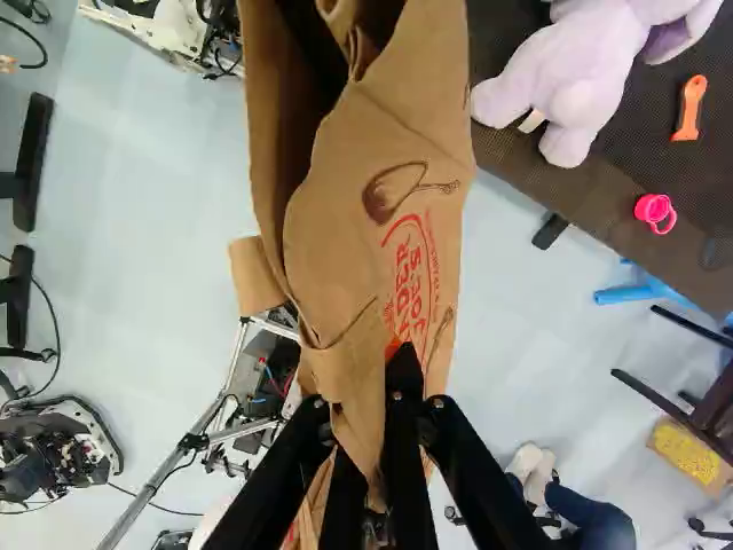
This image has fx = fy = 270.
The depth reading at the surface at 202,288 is 50.0 inches.
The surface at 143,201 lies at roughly 45.3 inches from the camera.
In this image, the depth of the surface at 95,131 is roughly 41.9 inches.
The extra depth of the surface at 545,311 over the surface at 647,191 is 31.1 inches.
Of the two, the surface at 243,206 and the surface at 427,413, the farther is the surface at 243,206.
